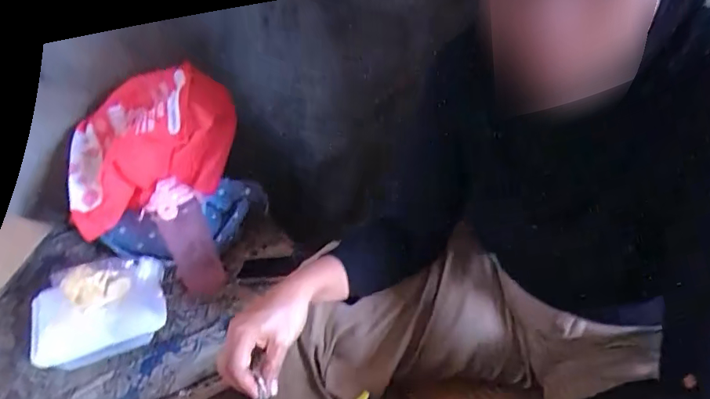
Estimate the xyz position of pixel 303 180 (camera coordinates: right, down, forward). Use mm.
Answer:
(-97, -36, 948)

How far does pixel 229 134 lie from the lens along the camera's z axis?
1014mm

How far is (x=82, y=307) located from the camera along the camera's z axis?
2.452 feet

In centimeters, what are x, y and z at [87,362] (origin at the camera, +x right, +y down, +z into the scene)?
(-39.3, 24.0, 73.3)

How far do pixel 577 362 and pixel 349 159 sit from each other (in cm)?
43.5

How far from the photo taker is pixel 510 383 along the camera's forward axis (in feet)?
2.318

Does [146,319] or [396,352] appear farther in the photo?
[146,319]

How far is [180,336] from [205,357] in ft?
0.175

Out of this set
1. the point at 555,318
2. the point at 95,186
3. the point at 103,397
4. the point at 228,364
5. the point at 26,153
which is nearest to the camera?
the point at 228,364

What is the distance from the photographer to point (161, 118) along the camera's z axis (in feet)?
2.805

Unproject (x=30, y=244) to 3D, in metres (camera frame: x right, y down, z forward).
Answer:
(-0.604, 0.084, 0.930)

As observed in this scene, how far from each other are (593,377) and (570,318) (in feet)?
0.251

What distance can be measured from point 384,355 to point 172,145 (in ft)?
1.585

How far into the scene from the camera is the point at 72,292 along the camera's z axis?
0.739 metres

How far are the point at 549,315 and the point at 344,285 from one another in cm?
27.0

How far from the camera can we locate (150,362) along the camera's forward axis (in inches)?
29.05

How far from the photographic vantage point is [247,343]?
0.526 meters

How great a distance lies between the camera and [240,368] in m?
0.534

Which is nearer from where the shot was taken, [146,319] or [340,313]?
[340,313]

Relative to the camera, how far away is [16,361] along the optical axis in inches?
29.97

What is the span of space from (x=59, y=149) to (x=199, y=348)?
56.4 cm

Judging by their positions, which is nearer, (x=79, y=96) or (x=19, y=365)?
(x=19, y=365)

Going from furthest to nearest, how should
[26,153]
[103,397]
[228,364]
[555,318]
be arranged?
[26,153] → [103,397] → [555,318] → [228,364]
